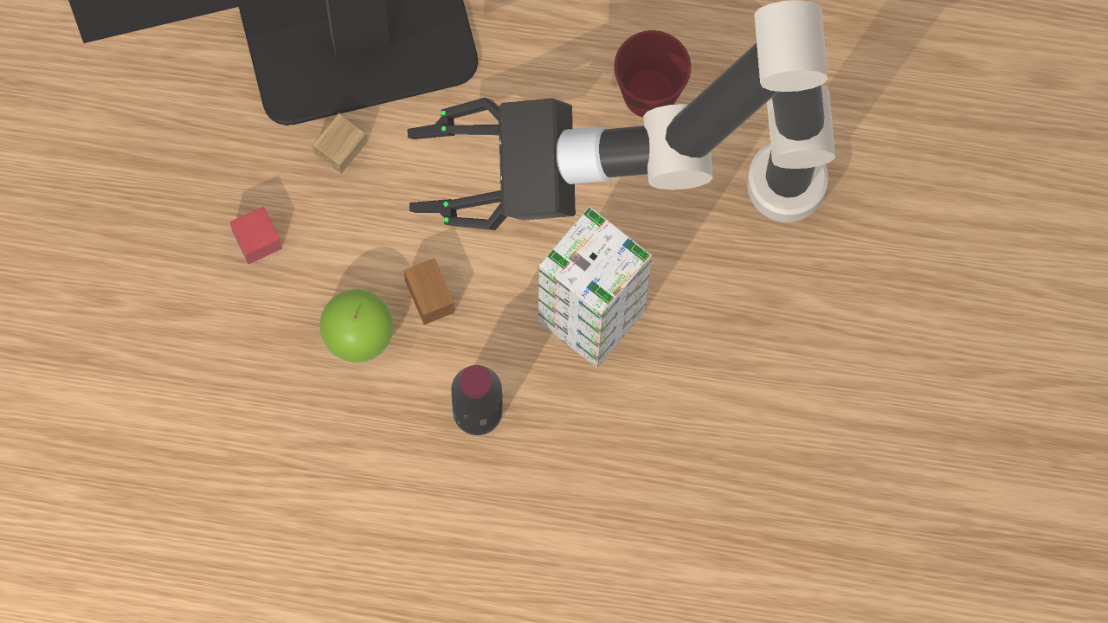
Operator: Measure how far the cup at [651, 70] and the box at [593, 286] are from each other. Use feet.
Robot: 1.2 ft
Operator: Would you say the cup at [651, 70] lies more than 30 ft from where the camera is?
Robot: nope
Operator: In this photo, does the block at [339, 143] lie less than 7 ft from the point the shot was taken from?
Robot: nope
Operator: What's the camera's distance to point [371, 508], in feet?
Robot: 11.7 ft
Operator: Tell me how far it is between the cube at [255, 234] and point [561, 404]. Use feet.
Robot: 1.1 ft
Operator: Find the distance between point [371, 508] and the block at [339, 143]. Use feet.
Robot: 1.2 ft
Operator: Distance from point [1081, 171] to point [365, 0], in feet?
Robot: 2.4 ft
